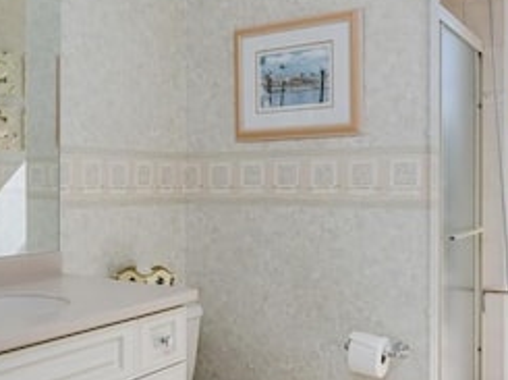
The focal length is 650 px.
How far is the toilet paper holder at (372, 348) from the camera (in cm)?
214.6
